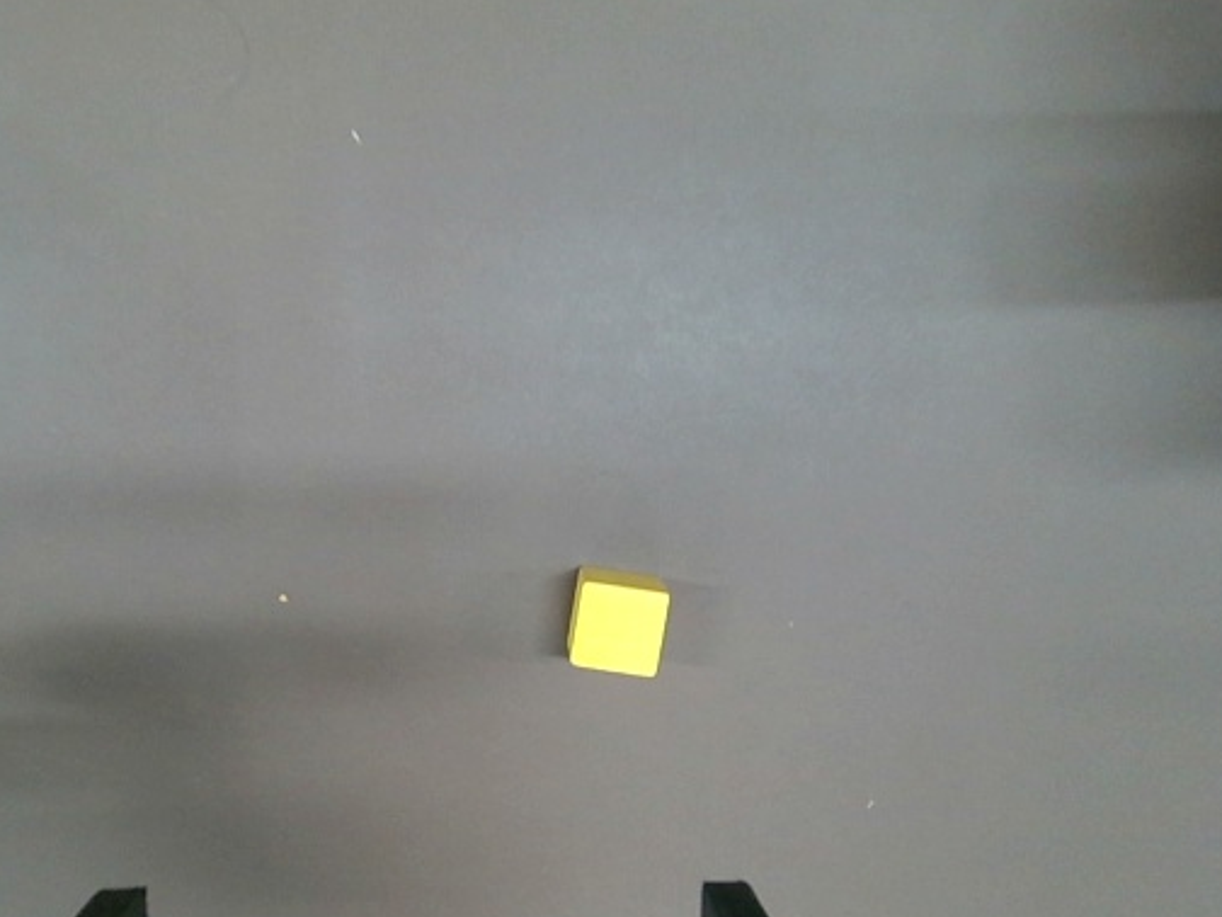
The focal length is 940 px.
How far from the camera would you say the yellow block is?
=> Somewhere near 52.9 centimeters.
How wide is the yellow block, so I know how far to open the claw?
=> I'd say 5.0 centimeters.
